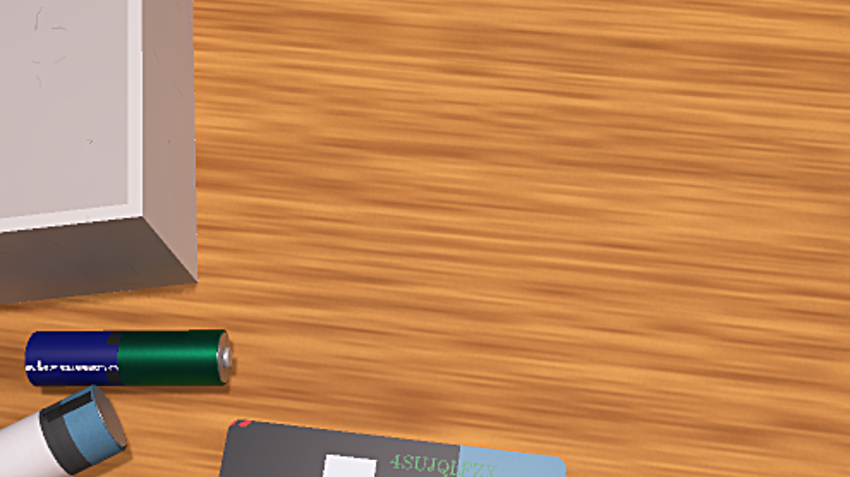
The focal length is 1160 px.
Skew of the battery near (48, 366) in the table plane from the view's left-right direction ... 1°
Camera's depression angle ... 68°
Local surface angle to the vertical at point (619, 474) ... 90°
